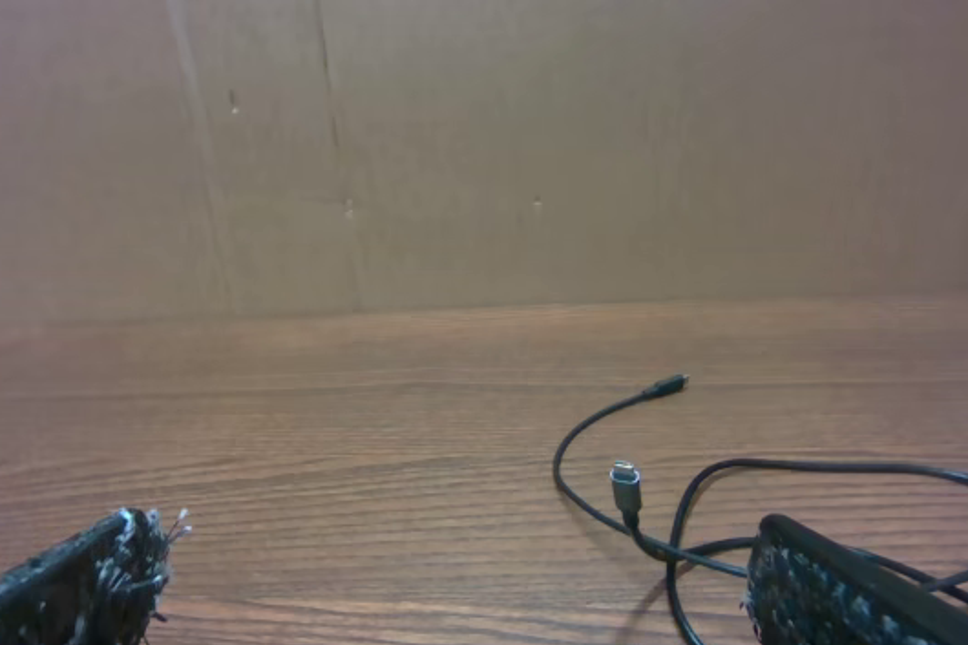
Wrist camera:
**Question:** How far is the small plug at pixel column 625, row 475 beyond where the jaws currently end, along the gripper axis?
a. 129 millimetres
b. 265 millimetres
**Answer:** a

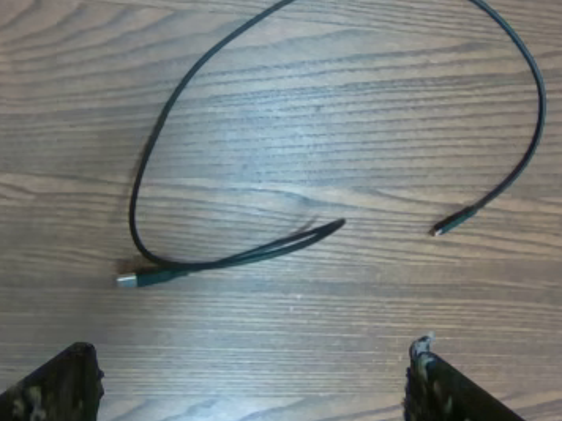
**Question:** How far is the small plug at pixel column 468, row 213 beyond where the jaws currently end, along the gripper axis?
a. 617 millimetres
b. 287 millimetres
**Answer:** b

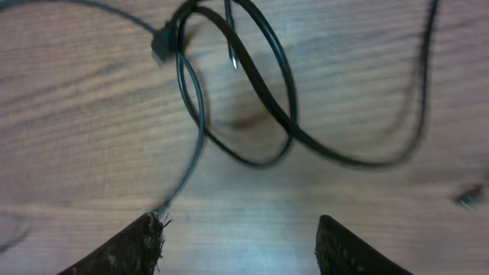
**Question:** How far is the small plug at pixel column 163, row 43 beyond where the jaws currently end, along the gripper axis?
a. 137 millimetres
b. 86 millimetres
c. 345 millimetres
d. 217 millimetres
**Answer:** a

